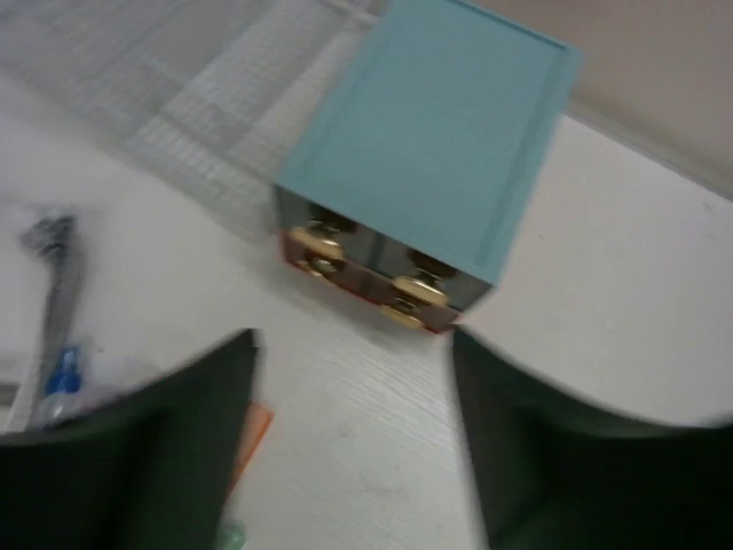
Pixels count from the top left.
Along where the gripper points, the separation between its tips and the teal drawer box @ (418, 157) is 18.8 cm.
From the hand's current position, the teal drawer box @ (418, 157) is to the right.
